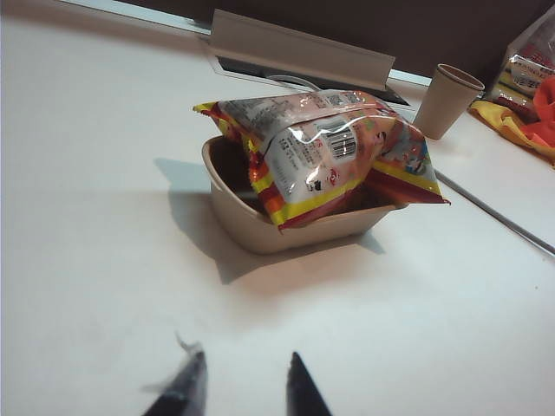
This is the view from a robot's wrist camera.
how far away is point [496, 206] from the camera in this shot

52.3 cm.

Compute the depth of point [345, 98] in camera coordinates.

29.9 cm.

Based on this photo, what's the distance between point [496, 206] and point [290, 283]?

36.4 cm.

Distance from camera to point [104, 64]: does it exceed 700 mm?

No.

